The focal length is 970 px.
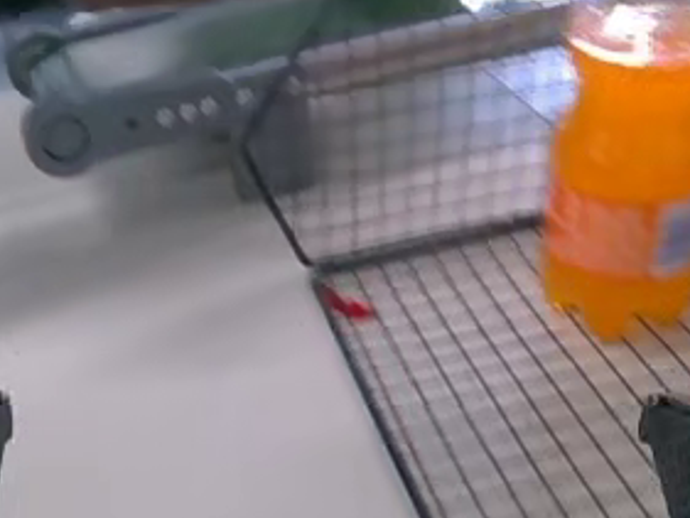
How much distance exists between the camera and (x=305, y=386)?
1.263 ft

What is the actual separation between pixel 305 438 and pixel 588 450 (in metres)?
0.101

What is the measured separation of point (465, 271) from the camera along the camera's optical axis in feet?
1.471

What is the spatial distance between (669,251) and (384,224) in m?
0.149

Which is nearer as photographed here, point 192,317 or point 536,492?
point 536,492

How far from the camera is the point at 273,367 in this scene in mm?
397

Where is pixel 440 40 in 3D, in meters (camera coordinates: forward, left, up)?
(0.515, -0.047, 0.110)

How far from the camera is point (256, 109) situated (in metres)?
0.486

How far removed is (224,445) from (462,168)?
0.224 metres

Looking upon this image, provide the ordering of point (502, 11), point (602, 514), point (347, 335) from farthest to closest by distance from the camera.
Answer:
point (502, 11), point (347, 335), point (602, 514)

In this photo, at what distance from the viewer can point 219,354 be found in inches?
15.97

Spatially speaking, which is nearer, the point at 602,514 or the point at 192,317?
the point at 602,514

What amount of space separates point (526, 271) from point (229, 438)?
16.1 centimetres

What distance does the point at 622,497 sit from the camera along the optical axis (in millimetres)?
330

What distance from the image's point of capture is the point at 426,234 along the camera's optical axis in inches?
18.51

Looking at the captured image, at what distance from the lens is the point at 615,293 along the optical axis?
0.383m

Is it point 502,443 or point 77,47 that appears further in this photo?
point 77,47

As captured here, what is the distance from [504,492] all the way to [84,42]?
336 mm

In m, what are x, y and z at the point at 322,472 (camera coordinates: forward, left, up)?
(0.344, 0.008, -0.076)

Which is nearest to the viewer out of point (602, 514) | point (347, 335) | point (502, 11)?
point (602, 514)

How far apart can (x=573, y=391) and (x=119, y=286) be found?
212mm

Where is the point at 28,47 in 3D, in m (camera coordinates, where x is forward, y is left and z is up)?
(0.530, 0.173, 0.115)

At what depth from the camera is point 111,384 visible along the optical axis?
1.295 ft
